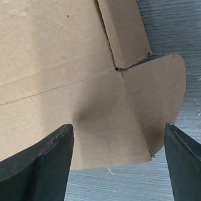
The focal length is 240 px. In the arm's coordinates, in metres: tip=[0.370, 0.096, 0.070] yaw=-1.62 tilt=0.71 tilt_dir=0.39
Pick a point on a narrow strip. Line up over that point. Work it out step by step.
Narrow strip: pixel (120, 15)
Going straight down, the gripper lands at: (116, 128)
Gap right in the picture ≈ -0.001 m
Gap up in the picture ≈ 0.066 m
Picture right, in the arm's axes = (cos(yaw), sin(yaw)) = (cos(-1.62), sin(-1.62)) = (-0.049, -0.999)
Picture up, in the arm's axes = (-sin(yaw), cos(yaw)) = (0.999, -0.049)
Move = gap right * picture right + gap up * picture up = -0.001 * (-0.049, -0.999) + 0.066 * (0.999, -0.049) = (0.066, -0.002) m
New position = tip + move = (0.370, 0.096) + (0.066, -0.002) = (0.436, 0.094) m
Length of the move = sqrt(0.066^2 + (-0.002)^2) = 0.066 m
Lined up before moving (within 0.02 m)? 0.066 >= 0.02, so no
